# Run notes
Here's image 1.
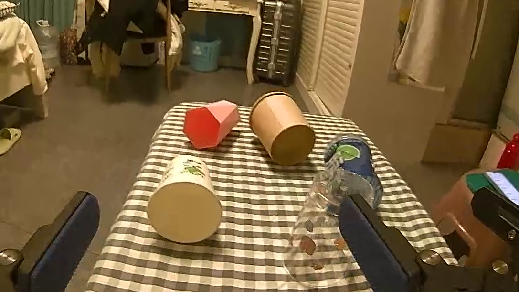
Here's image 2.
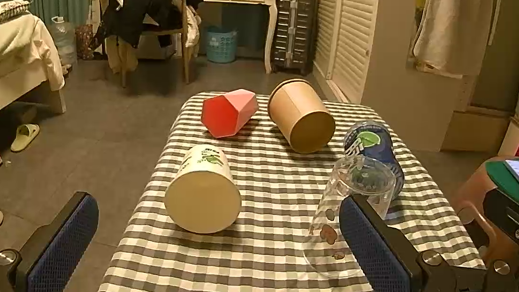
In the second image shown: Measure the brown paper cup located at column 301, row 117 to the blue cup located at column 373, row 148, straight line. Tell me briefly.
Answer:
I get 11.0 cm.
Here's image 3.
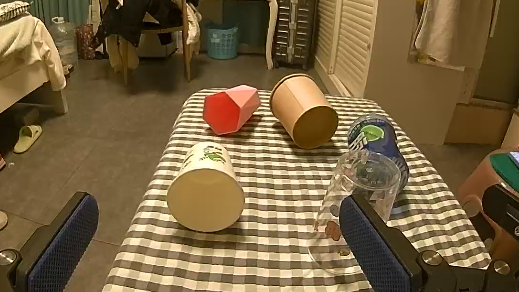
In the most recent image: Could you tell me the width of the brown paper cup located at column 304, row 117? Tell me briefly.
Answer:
Around 7.5 cm, I'd say.
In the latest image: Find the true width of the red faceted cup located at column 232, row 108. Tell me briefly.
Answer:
Approximately 6.2 cm.
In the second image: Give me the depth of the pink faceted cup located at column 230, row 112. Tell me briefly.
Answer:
Close to 42.8 cm.
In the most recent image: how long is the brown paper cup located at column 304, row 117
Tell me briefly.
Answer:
Probably 11.8 cm.
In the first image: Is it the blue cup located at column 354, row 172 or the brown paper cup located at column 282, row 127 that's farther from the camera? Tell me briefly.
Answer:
The brown paper cup sits farther back.
